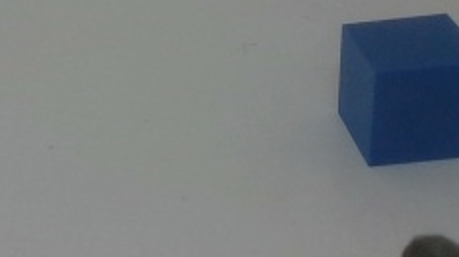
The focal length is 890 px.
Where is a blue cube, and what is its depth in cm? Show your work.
Position in the image: (412, 62)
Edges: (408, 19), (421, 161)
Apparent size = sqrt((421 - 408)^2 + (161 - 19)^2) = 143 px
Actual size ≈ 6.5 cm
Depth = focal length * actual size / apparent size = 890 * 6.5 / 143 = 40.5 cm
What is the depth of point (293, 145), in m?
0.426
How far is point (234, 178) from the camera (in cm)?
40.8
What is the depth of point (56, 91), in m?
0.497
